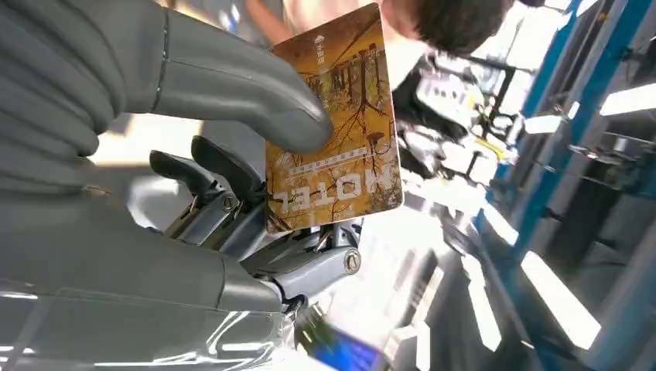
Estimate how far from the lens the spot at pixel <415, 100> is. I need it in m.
The spot at pixel <415, 100> is at a depth of 2.020 m.
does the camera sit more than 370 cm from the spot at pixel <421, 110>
no
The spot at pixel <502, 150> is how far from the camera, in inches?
The z-distance from the camera to the spot at pixel <502, 150> is 77.1 in.
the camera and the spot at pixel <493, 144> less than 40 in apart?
no
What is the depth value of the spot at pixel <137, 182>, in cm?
In camera coordinates, the spot at pixel <137, 182> has a depth of 60.2 cm.
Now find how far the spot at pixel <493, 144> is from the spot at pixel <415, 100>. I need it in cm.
distance from the spot at pixel <415, 100> to the spot at pixel <493, 144> is roughly 52.9 cm
